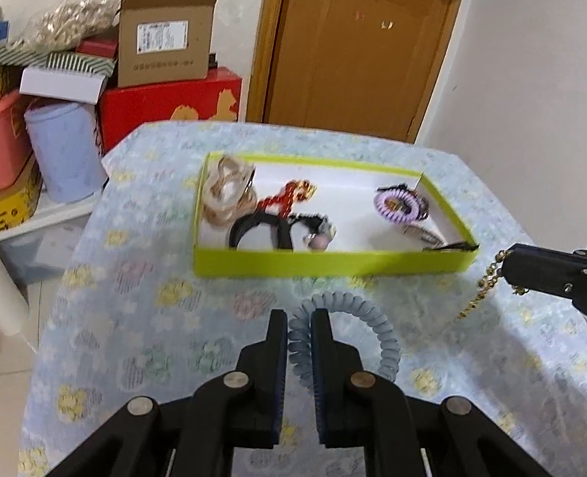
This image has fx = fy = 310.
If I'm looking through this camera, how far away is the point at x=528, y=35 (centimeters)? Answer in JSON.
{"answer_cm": 81.6}

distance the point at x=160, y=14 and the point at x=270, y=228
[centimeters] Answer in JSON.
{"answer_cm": 66.0}

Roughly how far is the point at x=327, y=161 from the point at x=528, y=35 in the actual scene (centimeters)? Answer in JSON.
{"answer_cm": 129.6}

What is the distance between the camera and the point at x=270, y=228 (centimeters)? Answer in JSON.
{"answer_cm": 30.1}

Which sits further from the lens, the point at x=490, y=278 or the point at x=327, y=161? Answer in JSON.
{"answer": "point at x=327, y=161"}

